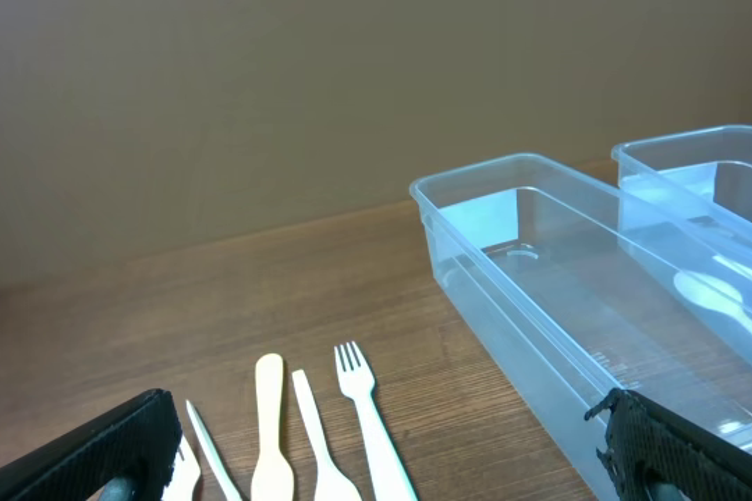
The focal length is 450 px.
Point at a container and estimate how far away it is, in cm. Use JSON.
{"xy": [603, 304], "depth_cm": 38.1}
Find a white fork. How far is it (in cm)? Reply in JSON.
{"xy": [353, 370], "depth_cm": 35.9}
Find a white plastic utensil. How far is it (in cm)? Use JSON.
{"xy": [272, 478], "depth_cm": 28.4}
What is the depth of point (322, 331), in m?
0.410
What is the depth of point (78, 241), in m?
0.585
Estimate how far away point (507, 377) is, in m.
0.328
